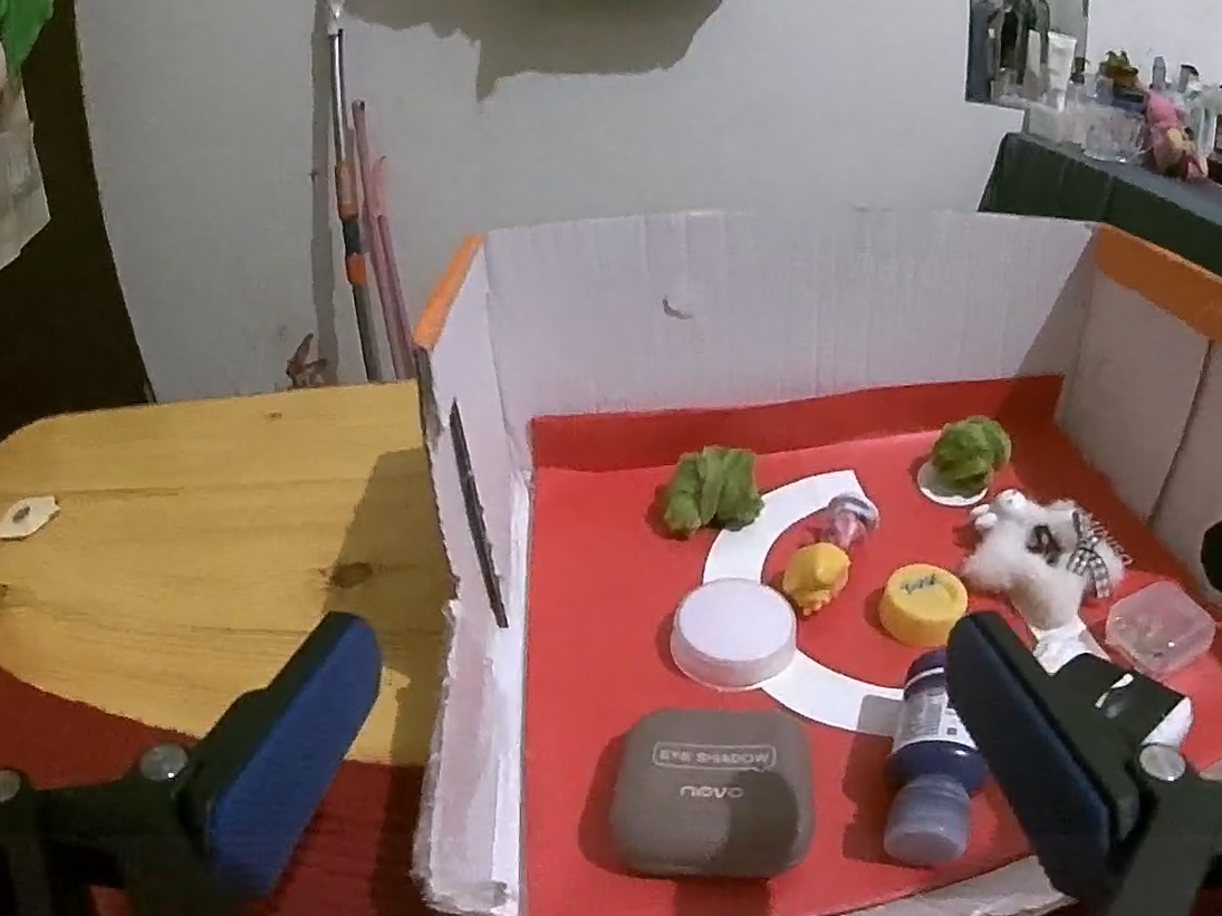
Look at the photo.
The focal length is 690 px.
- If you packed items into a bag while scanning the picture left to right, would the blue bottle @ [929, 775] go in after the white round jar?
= yes
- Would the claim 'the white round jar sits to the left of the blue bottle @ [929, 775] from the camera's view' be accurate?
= yes
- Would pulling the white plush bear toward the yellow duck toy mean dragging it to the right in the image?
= no
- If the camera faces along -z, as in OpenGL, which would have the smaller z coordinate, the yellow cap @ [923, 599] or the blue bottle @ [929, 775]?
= the yellow cap
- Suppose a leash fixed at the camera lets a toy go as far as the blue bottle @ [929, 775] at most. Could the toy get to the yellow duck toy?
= no
